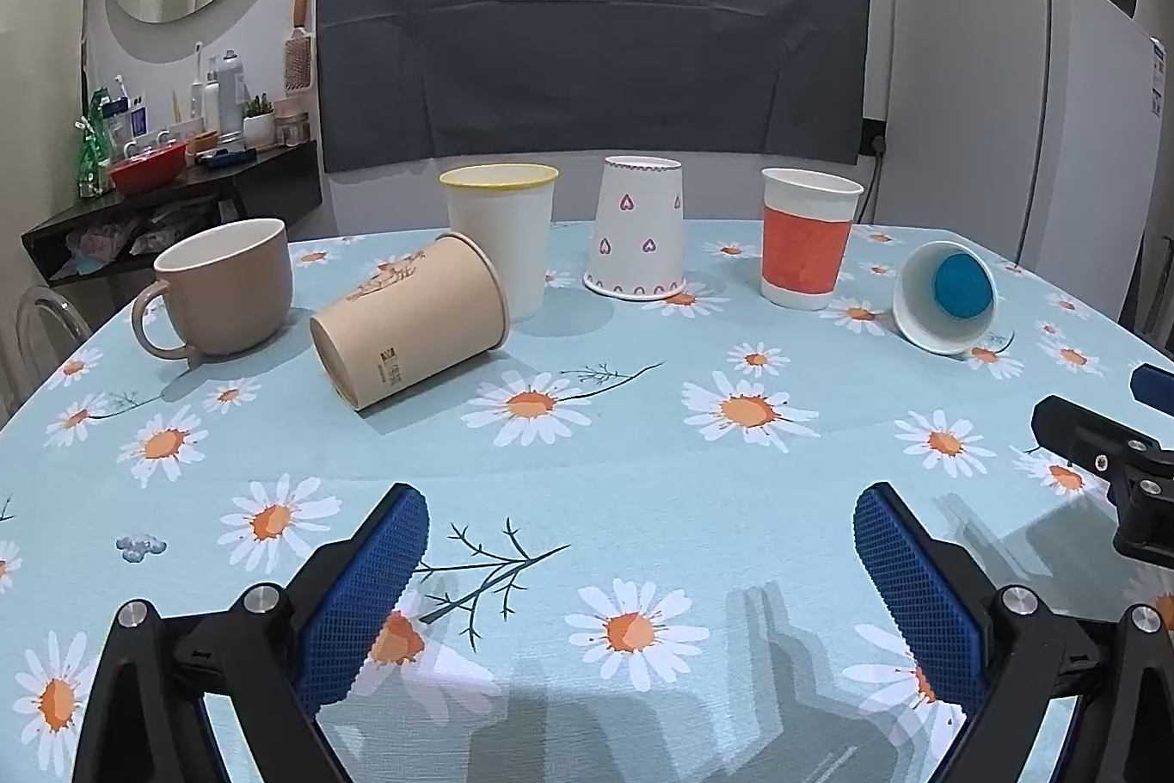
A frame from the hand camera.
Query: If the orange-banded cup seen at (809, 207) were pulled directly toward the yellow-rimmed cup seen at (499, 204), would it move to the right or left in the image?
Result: Left.
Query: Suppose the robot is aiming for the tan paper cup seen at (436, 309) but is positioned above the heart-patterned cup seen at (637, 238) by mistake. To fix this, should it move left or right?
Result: Left.
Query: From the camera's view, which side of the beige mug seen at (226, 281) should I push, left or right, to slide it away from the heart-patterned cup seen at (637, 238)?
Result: Right.
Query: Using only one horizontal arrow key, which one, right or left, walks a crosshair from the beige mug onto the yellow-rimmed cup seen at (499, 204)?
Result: Right.
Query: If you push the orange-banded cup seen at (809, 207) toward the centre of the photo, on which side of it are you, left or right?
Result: Right.
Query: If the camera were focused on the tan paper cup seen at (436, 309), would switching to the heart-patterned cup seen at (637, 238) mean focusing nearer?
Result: No.
